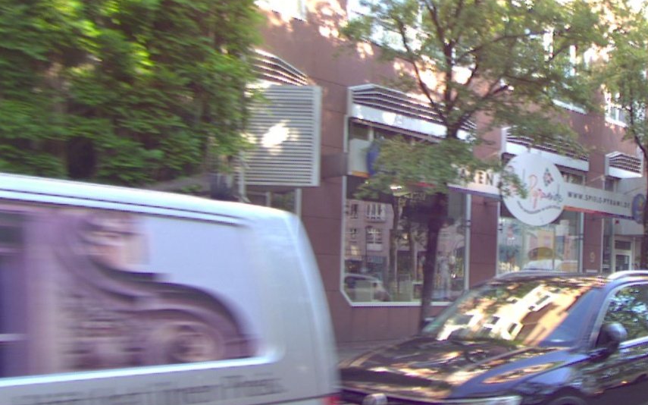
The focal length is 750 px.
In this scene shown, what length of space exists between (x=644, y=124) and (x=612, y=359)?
458 inches

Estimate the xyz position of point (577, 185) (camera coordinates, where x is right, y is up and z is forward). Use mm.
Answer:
(6130, 398, 17765)

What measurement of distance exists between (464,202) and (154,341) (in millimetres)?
15314

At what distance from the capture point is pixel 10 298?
252cm

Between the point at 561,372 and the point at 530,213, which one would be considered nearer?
the point at 561,372

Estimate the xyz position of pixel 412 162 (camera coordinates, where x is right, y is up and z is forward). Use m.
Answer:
(1.40, 0.59, 11.72)

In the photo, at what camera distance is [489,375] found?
448cm

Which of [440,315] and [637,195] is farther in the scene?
[637,195]

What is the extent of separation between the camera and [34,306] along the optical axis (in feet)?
8.37

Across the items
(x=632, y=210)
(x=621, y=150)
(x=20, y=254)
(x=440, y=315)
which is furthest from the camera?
(x=621, y=150)

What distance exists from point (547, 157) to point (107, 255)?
15345 mm

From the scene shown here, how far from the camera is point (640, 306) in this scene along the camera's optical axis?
5918 mm

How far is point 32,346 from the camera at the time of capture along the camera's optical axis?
2.51 metres

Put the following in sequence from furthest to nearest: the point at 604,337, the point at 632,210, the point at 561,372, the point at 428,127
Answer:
the point at 632,210, the point at 428,127, the point at 604,337, the point at 561,372

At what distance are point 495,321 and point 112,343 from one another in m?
4.77

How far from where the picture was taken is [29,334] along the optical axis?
253 cm

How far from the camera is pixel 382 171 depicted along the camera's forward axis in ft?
38.3

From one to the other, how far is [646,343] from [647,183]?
14683 millimetres

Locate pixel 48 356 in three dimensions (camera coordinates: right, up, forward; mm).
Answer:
(-902, -493, 2534)

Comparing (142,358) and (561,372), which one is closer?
(142,358)

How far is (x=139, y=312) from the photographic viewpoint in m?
2.78

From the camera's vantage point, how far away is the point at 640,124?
15.5m

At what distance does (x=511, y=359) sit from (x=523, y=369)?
6.8 inches
